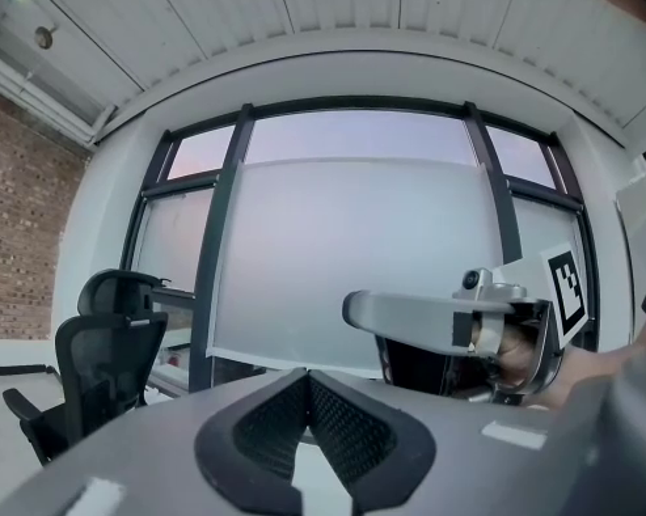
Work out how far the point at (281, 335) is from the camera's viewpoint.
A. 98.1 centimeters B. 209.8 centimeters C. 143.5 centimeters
A. 98.1 centimeters
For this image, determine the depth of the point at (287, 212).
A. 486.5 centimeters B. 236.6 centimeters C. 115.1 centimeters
C. 115.1 centimeters
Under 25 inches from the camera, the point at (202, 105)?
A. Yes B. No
B. No
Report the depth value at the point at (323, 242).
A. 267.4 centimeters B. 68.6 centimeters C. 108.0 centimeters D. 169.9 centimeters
C. 108.0 centimeters
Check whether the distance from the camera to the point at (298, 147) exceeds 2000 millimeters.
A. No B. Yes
A. No
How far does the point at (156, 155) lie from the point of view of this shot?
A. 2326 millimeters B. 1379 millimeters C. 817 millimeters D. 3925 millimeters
B. 1379 millimeters
